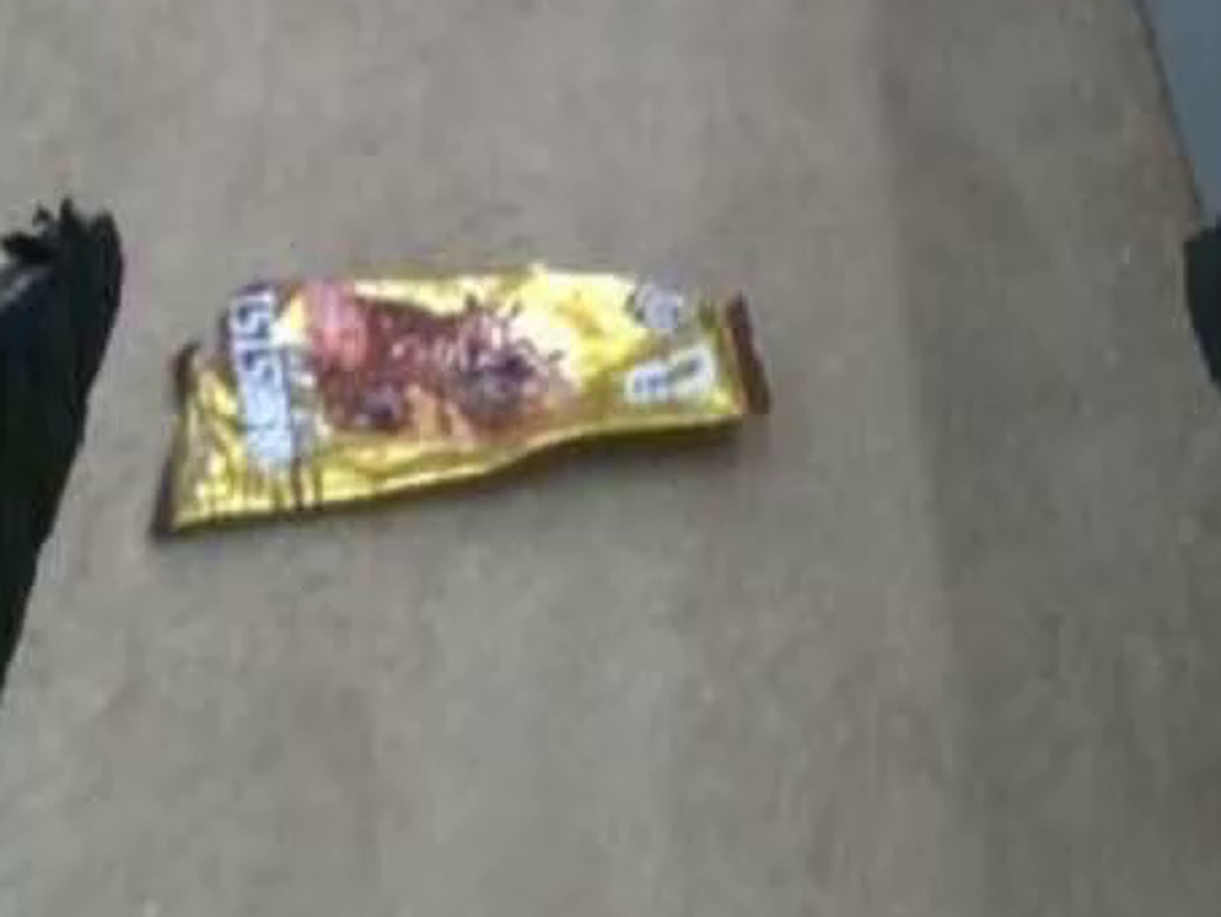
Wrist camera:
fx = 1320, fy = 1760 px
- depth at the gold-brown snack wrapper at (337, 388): 45.1 centimeters.
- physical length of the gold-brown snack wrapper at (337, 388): 19.6 centimeters.
